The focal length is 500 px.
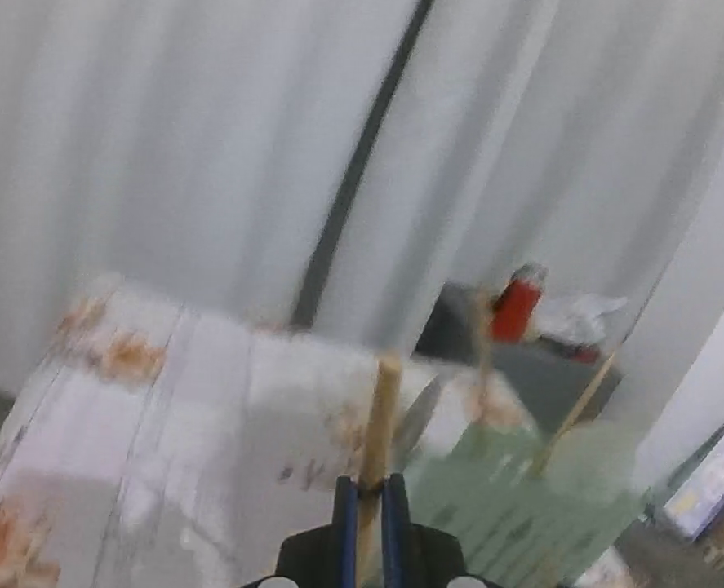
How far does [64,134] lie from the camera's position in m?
0.80

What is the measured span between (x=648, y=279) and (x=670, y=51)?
72.6 cm

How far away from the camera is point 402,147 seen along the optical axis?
37.85 inches

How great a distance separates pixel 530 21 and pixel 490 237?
0.60m

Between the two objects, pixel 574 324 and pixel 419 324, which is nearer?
pixel 419 324

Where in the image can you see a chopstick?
(382,417)

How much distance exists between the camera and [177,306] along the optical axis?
2.024ft

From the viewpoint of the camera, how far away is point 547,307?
4.450ft

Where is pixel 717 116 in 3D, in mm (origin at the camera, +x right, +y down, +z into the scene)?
(1110, -618, 1234)

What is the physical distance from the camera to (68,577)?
0.779 feet

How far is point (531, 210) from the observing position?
4.366 ft

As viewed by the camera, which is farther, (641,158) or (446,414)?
(641,158)

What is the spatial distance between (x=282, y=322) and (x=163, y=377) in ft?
2.04

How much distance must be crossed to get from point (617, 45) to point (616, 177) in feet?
1.29

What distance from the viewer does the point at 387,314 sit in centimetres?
116.2

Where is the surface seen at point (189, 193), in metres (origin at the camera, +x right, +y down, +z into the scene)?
(-0.325, -0.199, 0.911)

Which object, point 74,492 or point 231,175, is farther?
point 231,175

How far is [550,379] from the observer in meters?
1.18
